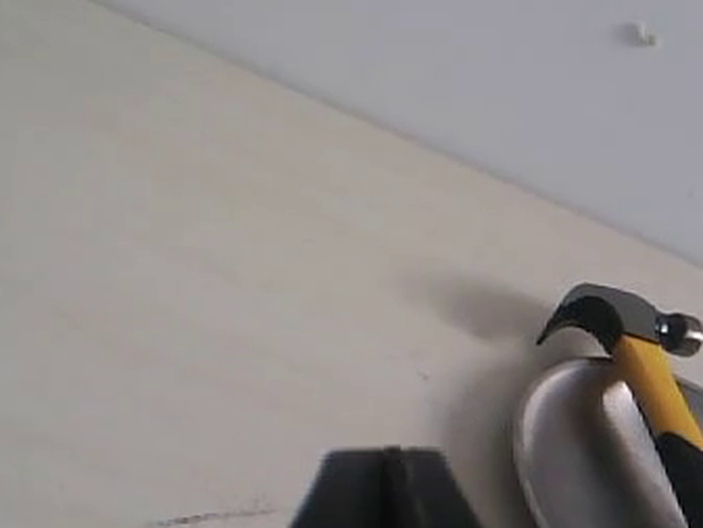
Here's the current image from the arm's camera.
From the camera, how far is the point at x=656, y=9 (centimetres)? 60.2 cm
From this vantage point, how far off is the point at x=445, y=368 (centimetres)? 49.4 cm
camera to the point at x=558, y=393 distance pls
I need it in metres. 0.493 m
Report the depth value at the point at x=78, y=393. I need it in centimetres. 39.4 cm
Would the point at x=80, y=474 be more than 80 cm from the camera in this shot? no
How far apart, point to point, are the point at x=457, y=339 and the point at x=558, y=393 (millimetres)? 58 mm
